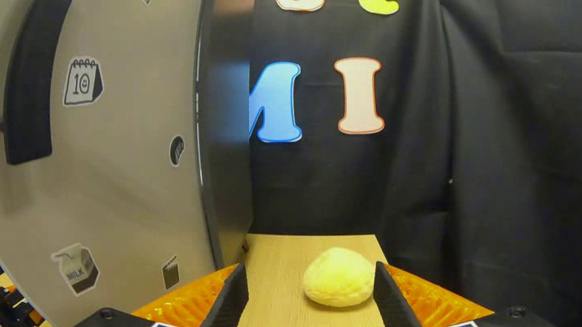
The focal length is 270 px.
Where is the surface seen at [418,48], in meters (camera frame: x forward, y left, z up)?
(0.723, -0.430, 0.451)

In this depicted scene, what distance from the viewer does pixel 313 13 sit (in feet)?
2.462

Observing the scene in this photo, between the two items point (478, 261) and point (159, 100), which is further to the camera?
point (478, 261)

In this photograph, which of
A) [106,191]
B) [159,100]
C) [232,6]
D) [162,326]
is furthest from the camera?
[232,6]

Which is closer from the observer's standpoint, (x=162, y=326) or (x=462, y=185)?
(x=162, y=326)

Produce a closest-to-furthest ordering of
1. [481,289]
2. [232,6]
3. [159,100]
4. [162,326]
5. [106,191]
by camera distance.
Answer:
[162,326]
[106,191]
[159,100]
[232,6]
[481,289]

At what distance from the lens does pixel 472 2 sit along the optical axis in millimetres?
521

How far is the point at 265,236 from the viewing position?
77.6 centimetres

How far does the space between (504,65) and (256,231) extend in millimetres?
1002

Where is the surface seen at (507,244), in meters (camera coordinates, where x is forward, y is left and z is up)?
(0.520, -0.621, -0.275)

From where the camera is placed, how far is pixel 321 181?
0.834 meters

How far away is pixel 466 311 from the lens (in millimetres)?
73

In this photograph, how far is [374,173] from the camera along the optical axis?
0.820 metres

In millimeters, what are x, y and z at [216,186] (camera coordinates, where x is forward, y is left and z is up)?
(414, 123, -43)

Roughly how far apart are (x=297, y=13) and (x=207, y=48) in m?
0.597

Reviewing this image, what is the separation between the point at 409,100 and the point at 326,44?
0.349m

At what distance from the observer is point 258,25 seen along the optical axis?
2.480 feet

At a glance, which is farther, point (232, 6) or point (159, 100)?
point (232, 6)

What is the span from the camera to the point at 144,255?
0.214 m

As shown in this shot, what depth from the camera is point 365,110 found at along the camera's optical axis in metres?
0.791

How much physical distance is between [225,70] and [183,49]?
0.152 metres

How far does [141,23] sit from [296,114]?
64.0cm

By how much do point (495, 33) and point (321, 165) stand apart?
0.752 m
